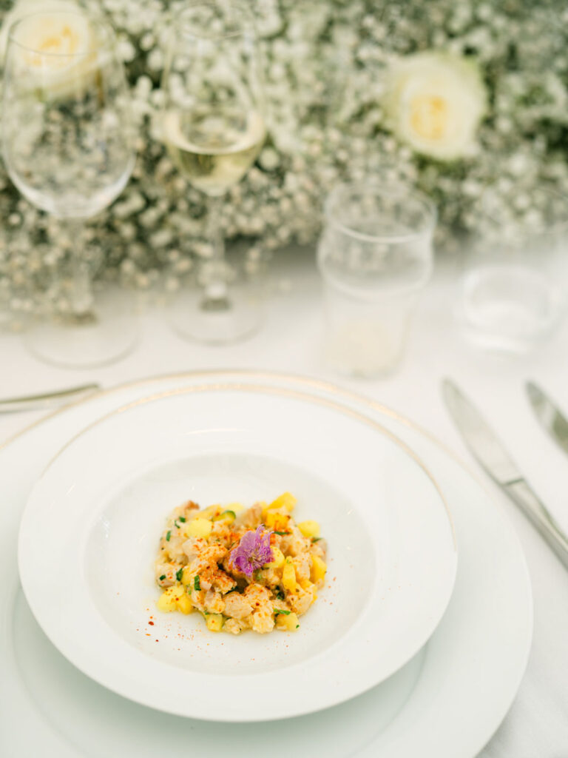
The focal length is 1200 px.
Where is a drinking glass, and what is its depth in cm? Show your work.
Location: (373, 272)
Opposite edges: (359, 375), (384, 184)
Size in the image = sqrt((384 - 359)^2 + (375 - 184)^2) = 193 px
Real size ≈ 13.1 cm
Distance = focal length * real size / size in the image = 1200 * 13.1 / 193 = 81.5 cm
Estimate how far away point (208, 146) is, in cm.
78.5
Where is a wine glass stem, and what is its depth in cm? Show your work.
Location: (215, 261)
Opposite edges: (215, 198), (215, 310)
Size in the image = 310 - 198 = 112 px
Real size ≈ 8.0 cm
Distance = focal length * real size / size in the image = 1200 * 8.0 / 112 = 85.7 cm
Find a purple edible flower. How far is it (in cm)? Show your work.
Location: (252, 551)
Opposite edges: (239, 570), (267, 530)
Size in the image = sqrt((267 - 239)^2 + (570 - 530)^2) = 49 px
Real size ≈ 2.6 cm
Distance = focal length * real size / size in the image = 1200 * 2.6 / 49 = 63.7 cm
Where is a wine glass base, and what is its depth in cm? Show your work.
Location: (89, 334)
Opposite edges: (32, 353), (137, 317)
Size in the image = sqrt((137 - 32)^2 + (353 - 317)^2) = 111 px
Real size ≈ 7.6 cm
Distance = focal length * real size / size in the image = 1200 * 7.6 / 111 = 82.2 cm
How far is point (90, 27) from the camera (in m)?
0.737
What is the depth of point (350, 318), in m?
0.820
